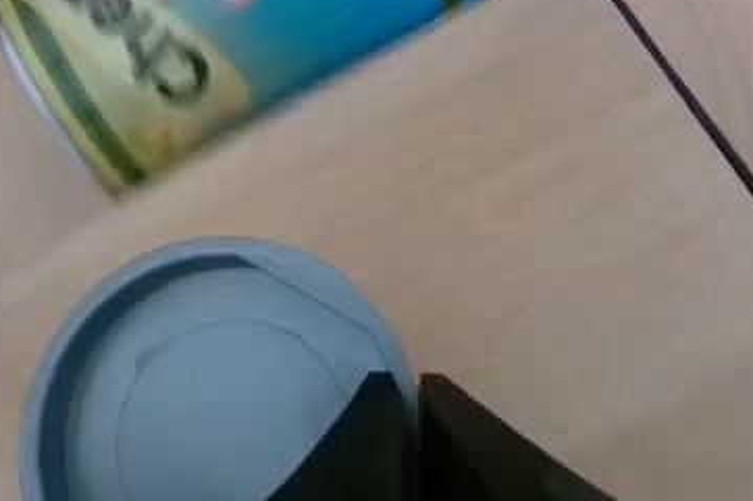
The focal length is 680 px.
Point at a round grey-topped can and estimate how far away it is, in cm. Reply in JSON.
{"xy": [213, 356], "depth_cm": 10.8}
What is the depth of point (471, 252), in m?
0.13
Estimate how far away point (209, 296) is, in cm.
10.9
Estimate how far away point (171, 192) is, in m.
0.14
